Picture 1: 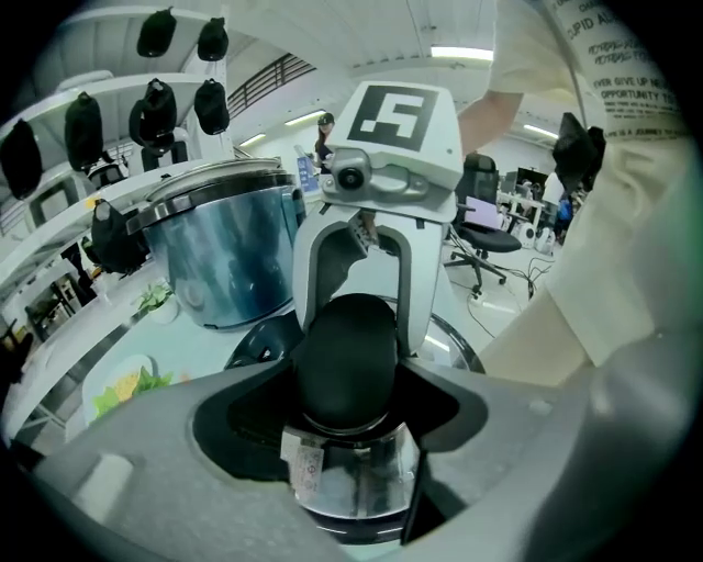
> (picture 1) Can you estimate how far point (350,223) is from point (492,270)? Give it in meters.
Looks like 1.811 m.
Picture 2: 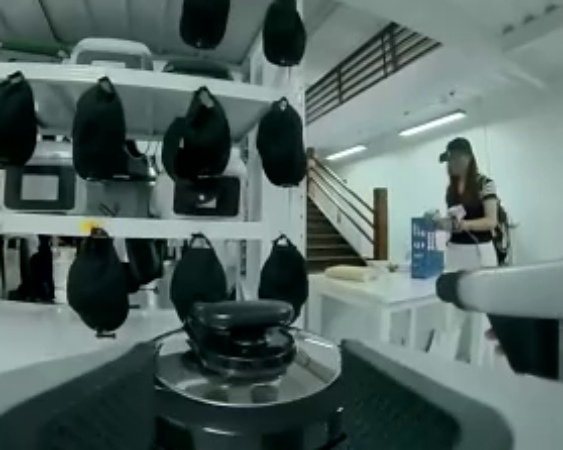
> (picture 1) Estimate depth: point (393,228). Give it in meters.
Roughly 0.109 m.
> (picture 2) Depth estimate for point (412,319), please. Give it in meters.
Approximately 1.887 m.
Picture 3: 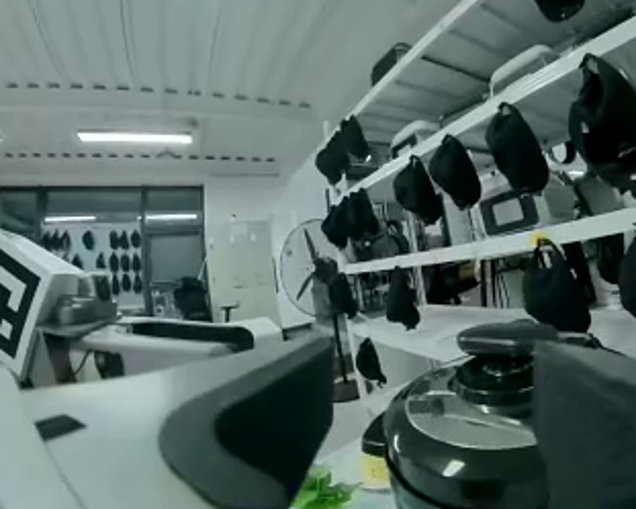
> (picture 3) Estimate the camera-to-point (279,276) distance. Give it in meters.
Roughly 4.506 m from the viewpoint.
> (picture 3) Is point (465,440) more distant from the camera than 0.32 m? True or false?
false
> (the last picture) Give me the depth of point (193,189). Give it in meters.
Looks like 5.017 m.
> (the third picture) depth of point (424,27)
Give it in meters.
That's 1.853 m.
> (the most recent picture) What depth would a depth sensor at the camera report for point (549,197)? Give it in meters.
Estimated at 0.802 m.
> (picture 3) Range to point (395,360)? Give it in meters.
Somewhere near 2.319 m.
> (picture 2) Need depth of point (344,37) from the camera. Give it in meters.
Looks like 3.966 m.
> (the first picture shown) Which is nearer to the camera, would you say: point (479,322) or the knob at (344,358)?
The knob at (344,358) is closest.
